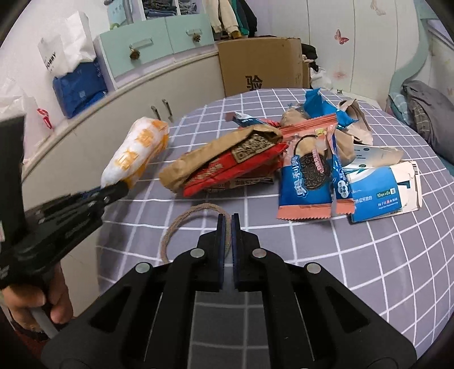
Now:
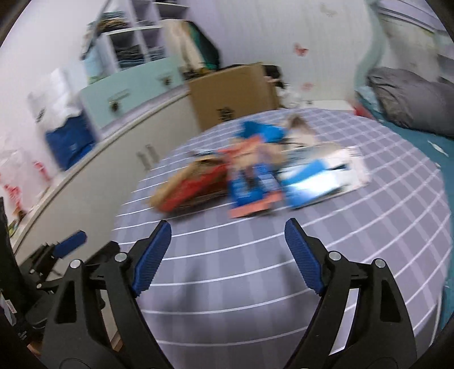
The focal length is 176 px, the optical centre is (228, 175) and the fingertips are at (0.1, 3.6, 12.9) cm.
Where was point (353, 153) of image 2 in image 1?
[414, 168]
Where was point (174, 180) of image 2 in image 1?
[207, 151]
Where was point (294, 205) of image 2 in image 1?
[355, 217]
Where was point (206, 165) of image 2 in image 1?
[256, 140]
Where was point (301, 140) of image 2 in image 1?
[356, 133]
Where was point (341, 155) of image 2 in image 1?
[407, 169]
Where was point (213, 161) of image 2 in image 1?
[267, 137]
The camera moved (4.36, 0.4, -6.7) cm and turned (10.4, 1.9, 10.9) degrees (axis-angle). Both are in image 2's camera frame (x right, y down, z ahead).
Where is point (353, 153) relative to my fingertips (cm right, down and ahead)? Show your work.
Same point in image 1: (414, 168)
Lens distortion: too large to triangulate
Depth: about 18.9 cm
Right of the camera: about 16.9 cm
Down from the camera: about -2.9 cm
Offset = (right, down, depth) - fingertips = (16.9, -2.9, 18.9) - (0.1, 3.6, 12.9) = (16.8, -6.5, 6.0) cm
Is that point where the fingertips would close? no
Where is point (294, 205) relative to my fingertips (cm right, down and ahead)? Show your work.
Same point in image 1: (355, 217)
Lens distortion: too large to triangulate
Depth: about 18.6 cm
Right of the camera: about 7.5 cm
Down from the camera: about 3.4 cm
Offset = (right, down, depth) - fingertips = (7.5, 3.4, 18.6) - (0.1, 3.6, 12.9) = (7.4, -0.2, 5.7) cm
Is that point where the fingertips would close? no
